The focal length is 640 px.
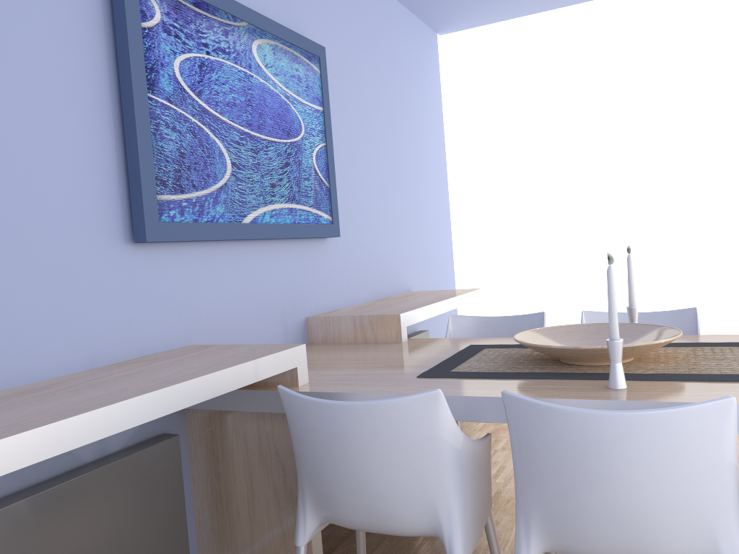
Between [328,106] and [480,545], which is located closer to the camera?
[480,545]

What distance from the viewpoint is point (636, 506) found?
125cm

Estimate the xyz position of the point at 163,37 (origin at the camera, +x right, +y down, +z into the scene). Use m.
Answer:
(-0.66, -0.77, 2.06)

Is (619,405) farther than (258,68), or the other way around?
(258,68)

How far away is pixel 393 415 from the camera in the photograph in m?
1.44

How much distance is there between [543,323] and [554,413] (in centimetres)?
154

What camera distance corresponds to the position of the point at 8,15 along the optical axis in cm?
165

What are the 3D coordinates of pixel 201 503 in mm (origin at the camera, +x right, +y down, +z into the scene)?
(-563, 759, 2147)

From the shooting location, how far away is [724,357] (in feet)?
6.17

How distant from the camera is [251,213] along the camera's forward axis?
8.00ft

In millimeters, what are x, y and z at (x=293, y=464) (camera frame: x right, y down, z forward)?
(-235, 579, 1978)

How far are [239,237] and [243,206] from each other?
0.41 feet

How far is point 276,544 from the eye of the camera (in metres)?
2.03

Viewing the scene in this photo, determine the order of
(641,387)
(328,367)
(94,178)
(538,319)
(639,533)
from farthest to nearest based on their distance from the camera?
(538,319) → (328,367) → (94,178) → (641,387) → (639,533)

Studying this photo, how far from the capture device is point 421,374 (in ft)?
6.46

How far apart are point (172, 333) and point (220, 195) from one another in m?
0.52

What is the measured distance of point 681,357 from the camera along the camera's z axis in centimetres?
193

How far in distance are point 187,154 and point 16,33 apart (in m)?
0.60

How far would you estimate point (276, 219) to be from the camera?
102 inches

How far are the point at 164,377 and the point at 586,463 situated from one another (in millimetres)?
994

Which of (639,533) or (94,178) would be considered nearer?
(639,533)

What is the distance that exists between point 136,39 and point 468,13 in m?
3.03

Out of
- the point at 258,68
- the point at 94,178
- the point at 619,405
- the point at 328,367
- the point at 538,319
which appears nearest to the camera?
the point at 619,405
